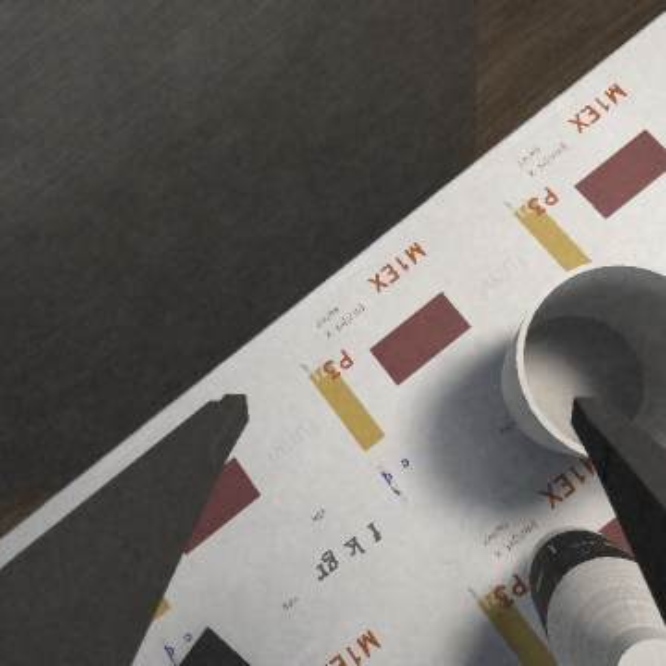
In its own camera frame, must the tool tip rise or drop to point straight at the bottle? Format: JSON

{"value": "down"}

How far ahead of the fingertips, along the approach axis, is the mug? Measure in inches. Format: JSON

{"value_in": 8.4}

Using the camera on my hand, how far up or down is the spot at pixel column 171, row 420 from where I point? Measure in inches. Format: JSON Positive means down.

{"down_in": 4.9}

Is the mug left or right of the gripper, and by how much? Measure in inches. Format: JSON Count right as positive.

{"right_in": 5.3}

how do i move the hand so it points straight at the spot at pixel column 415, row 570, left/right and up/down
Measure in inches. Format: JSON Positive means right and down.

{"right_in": 0.2, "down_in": 7.7}

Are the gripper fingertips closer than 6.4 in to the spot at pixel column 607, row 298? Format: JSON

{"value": false}

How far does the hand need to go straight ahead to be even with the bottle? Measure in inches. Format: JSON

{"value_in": 2.5}

